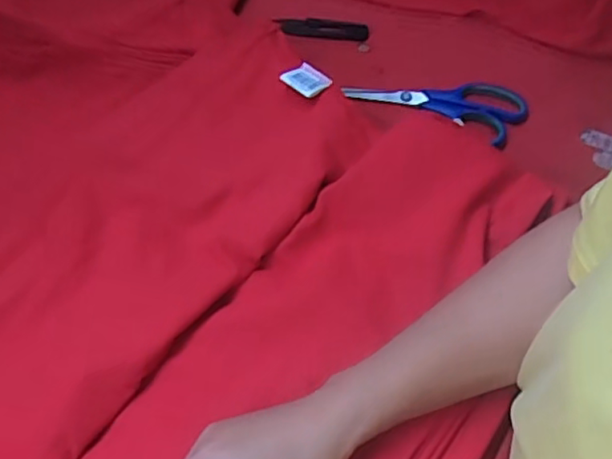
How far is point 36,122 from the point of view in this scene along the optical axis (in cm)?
52.4

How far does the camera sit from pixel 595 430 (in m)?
0.216

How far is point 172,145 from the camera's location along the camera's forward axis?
0.491 m

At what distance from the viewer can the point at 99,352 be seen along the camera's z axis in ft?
1.321

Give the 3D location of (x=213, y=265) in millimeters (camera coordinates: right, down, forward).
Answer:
(-66, 26, 438)

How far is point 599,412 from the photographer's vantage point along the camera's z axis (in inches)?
8.54

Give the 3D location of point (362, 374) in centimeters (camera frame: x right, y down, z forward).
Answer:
(3.5, 9.1, 37.3)

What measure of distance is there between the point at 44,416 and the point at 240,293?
5.75 inches

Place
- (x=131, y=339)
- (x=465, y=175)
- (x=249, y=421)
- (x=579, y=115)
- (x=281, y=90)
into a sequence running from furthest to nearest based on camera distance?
1. (x=579, y=115)
2. (x=281, y=90)
3. (x=465, y=175)
4. (x=131, y=339)
5. (x=249, y=421)

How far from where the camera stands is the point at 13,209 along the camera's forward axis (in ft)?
1.582

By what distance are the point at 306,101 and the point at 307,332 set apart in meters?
0.197

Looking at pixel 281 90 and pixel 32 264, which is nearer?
pixel 32 264

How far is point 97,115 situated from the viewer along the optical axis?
1.707ft

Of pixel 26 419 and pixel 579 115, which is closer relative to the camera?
pixel 26 419

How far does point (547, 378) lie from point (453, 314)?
0.096 meters

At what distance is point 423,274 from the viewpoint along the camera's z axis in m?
0.431

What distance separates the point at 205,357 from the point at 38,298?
0.404 feet

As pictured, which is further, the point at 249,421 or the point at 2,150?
the point at 2,150

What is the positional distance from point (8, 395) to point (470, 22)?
52.9 centimetres

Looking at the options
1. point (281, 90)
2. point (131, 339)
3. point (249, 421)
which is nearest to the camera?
point (249, 421)

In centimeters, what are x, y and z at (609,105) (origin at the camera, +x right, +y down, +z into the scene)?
(31.2, -12.7, 60.3)

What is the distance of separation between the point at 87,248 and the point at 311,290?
0.165m

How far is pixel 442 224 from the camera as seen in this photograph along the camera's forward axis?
44.4cm
